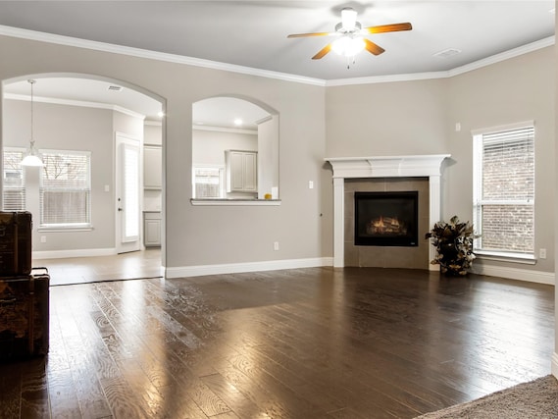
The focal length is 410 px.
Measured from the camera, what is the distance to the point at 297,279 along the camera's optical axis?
528 cm

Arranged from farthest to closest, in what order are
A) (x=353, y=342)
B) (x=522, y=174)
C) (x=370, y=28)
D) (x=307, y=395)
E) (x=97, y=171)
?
1. (x=97, y=171)
2. (x=522, y=174)
3. (x=370, y=28)
4. (x=353, y=342)
5. (x=307, y=395)

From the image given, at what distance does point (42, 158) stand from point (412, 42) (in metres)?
6.67

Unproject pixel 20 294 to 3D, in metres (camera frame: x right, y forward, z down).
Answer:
(-1.59, 2.56, 0.53)

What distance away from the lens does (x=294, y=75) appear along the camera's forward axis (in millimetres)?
6202

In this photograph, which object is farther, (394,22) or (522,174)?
(522,174)

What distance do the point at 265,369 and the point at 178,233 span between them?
342 cm

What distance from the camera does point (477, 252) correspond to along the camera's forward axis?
5733mm

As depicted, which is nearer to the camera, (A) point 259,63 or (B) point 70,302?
(B) point 70,302

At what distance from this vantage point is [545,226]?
4946 millimetres

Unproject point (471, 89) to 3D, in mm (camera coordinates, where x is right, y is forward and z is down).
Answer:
(2706, 5812, -1684)

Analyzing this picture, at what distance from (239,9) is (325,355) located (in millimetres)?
3372

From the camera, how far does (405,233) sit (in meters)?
6.32

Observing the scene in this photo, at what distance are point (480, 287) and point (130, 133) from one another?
23.6 ft

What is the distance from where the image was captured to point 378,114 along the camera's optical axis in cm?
637

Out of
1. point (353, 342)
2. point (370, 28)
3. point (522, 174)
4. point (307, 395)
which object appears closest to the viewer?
point (307, 395)

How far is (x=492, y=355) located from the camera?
2.53 metres

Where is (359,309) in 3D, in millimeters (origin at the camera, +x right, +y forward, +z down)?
(718, 3691, 893)

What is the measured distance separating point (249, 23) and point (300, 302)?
9.78 ft

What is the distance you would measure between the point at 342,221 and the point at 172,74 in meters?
3.25

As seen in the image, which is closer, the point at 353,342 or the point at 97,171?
the point at 353,342

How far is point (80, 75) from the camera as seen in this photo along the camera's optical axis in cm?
497

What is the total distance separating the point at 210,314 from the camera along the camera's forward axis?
11.6 ft
